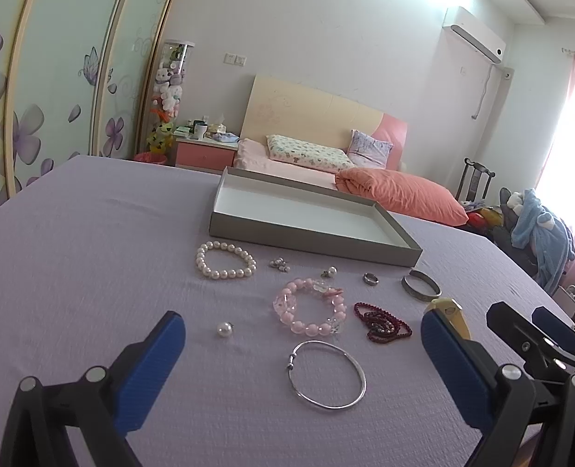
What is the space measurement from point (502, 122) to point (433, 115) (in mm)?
910

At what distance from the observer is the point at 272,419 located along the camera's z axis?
170 mm

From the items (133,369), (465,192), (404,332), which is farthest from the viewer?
(465,192)

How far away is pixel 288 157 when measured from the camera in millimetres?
1926

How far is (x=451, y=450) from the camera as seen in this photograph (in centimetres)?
15.6

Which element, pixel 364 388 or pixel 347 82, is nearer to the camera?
pixel 364 388

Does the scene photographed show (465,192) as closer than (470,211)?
No

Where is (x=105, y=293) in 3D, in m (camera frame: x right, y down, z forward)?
(-0.172, 0.055, 0.225)

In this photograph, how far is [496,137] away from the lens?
2.43m

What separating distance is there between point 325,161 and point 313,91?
2.238ft

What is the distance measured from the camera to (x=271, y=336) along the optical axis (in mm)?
244

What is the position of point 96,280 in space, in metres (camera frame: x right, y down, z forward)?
(-0.190, 0.046, 0.233)

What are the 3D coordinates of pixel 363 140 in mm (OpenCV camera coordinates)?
(641, -791, 2267)

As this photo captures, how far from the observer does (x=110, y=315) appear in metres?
0.21

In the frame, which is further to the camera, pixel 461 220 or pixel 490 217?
pixel 490 217

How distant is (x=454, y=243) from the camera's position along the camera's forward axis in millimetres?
608

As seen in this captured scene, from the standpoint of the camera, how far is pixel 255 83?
2027mm

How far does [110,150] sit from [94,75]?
0.60 m

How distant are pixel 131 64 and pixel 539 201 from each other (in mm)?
3057

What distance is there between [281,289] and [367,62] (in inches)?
97.92

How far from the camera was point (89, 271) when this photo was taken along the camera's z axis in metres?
0.24

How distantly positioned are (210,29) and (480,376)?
8.157 ft

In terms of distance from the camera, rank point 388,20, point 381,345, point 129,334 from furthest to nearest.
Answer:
point 388,20 > point 381,345 > point 129,334
